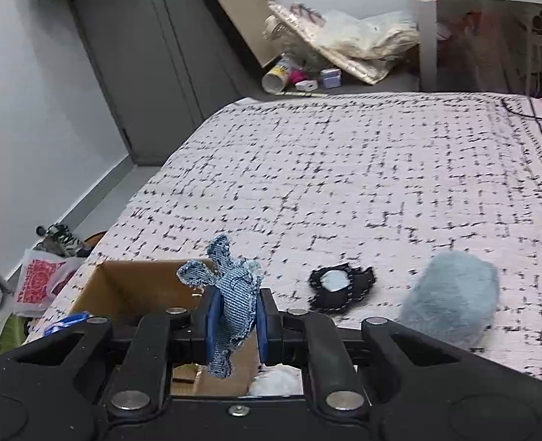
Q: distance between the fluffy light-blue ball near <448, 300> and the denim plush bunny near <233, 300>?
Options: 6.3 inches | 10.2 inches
6.3 inches
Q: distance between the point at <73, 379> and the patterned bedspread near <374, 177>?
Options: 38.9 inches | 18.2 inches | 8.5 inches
18.2 inches
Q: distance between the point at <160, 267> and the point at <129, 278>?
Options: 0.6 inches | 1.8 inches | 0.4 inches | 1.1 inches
1.8 inches
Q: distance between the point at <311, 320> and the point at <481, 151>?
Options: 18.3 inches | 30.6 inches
18.3 inches
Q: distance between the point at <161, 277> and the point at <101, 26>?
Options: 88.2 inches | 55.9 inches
55.9 inches
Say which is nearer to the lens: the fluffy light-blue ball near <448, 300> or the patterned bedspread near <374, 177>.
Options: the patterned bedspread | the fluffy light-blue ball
the fluffy light-blue ball
